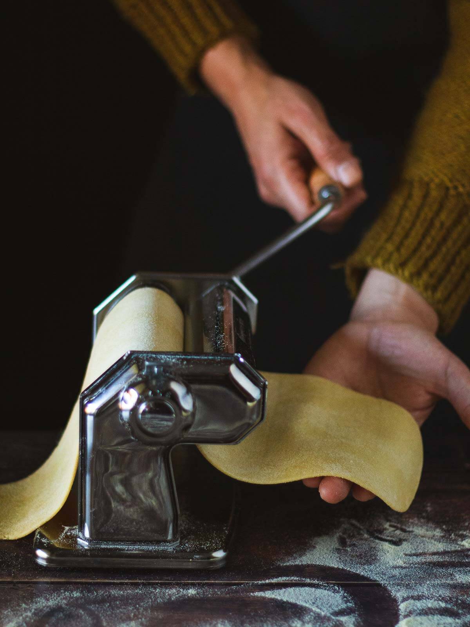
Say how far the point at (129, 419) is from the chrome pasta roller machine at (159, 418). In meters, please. 0.016
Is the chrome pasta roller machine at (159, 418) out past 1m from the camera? No.
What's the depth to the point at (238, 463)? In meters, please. 0.578
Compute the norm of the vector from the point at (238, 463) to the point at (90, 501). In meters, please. 0.083
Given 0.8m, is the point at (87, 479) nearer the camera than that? Yes.
